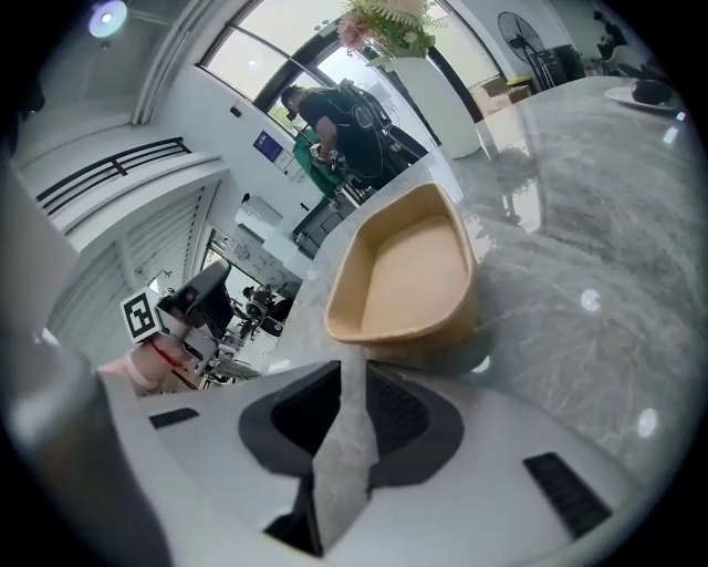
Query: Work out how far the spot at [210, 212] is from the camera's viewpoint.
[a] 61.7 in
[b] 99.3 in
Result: b
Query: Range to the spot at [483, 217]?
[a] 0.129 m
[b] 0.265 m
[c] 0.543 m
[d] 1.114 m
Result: a
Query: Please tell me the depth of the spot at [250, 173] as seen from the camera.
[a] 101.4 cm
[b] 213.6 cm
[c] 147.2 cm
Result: b
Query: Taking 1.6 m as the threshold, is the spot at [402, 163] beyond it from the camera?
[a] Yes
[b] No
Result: b
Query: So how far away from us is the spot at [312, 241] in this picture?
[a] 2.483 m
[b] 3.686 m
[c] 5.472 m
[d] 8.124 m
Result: a
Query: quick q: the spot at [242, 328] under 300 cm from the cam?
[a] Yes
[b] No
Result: b
